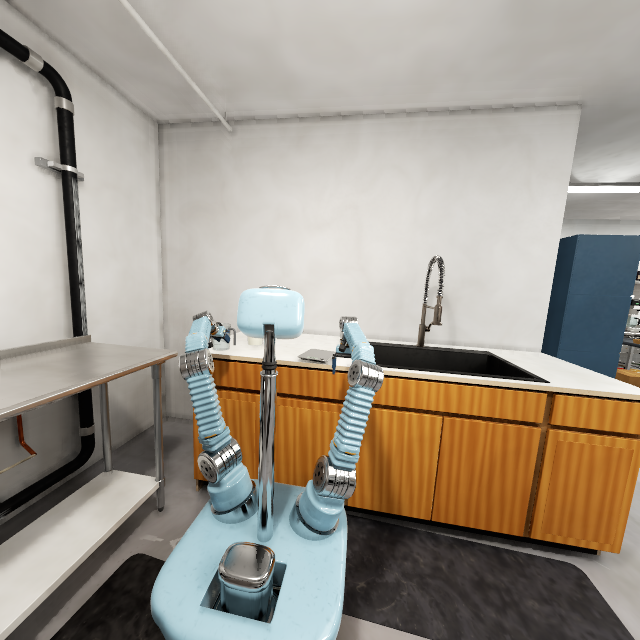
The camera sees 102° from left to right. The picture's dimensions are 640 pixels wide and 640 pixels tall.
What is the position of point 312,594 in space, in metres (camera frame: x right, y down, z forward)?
(-0.019, 0.712, 0.671)

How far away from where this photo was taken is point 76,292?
1539 mm

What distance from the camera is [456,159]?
6.049 feet

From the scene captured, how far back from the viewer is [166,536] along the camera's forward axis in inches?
52.49

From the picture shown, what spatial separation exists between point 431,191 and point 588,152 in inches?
64.49

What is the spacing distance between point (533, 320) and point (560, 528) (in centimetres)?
125.3

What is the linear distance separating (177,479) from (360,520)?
1203 millimetres

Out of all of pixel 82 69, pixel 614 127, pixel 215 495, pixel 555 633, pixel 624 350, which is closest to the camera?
pixel 215 495

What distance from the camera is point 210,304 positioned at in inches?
89.58

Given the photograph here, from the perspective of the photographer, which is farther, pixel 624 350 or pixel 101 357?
pixel 624 350

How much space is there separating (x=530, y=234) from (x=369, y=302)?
1.210 meters

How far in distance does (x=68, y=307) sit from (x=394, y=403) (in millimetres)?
2010

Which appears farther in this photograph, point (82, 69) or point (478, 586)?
point (82, 69)

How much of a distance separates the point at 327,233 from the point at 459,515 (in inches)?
76.94

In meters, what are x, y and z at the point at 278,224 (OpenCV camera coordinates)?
(-0.336, -0.774, 2.097)

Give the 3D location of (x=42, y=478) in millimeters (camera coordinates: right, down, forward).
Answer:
(-1568, 896, 1462)

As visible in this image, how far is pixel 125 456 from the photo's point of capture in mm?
1908

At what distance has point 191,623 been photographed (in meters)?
0.606

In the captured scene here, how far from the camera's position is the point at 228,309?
2255mm

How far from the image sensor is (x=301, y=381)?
1.389 m

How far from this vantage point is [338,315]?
2.111 meters

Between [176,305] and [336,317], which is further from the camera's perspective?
[176,305]

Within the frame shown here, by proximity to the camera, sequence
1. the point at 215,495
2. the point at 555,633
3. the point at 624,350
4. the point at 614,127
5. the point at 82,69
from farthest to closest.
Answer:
1. the point at 624,350
2. the point at 614,127
3. the point at 82,69
4. the point at 555,633
5. the point at 215,495
